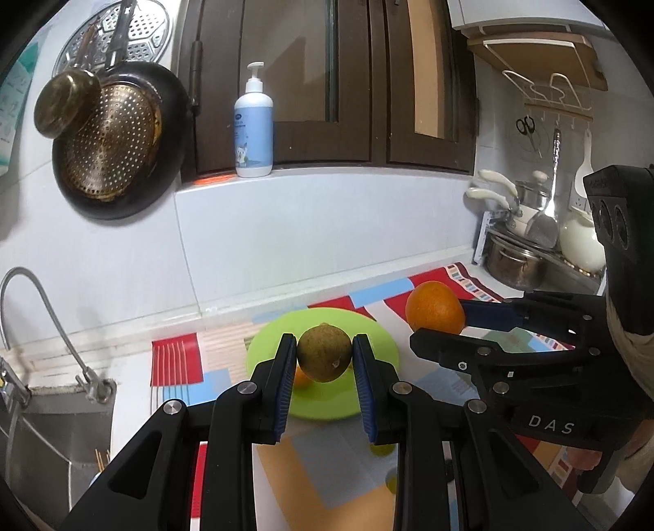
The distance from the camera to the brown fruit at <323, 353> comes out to eleven centimetres.
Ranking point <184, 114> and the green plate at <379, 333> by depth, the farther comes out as the green plate at <379, 333>.
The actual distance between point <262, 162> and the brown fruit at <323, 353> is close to thirty-two centimetres.
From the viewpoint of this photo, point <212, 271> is thirty-seven centimetres away.
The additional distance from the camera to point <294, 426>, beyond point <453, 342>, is fifteen centimetres.
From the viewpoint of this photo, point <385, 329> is forty-two centimetres away.
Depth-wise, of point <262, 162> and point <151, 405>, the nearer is point <151, 405>.
